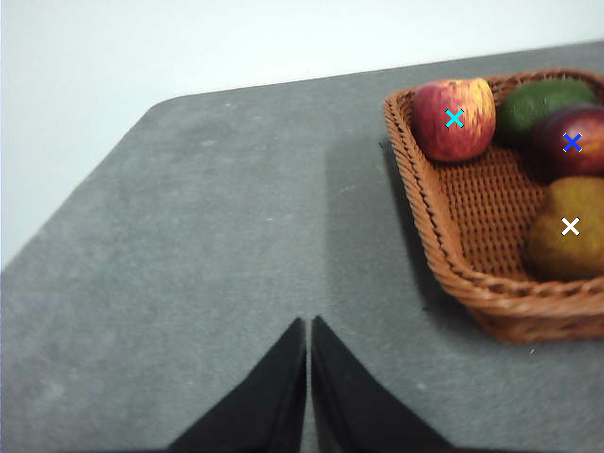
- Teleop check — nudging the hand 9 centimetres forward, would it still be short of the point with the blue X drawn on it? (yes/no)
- yes
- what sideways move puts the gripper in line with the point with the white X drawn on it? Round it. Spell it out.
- right by fourteen centimetres
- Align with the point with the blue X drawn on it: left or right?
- right
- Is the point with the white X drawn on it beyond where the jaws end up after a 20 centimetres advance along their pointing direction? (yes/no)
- no
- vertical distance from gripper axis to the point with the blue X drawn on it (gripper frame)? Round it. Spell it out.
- up by two centimetres
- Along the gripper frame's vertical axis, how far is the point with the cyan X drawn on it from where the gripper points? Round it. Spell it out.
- up by three centimetres
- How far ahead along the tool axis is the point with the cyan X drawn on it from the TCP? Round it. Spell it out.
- twenty-six centimetres
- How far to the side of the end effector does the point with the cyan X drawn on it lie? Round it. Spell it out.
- right by twelve centimetres
